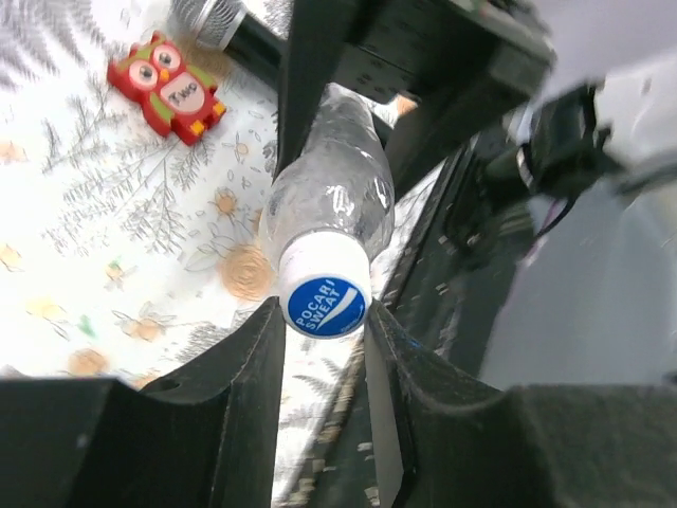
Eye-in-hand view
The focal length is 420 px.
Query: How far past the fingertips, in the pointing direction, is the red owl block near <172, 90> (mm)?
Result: 186
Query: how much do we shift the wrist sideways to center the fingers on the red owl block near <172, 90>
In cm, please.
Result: left 11
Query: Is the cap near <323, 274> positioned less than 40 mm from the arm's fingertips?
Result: yes
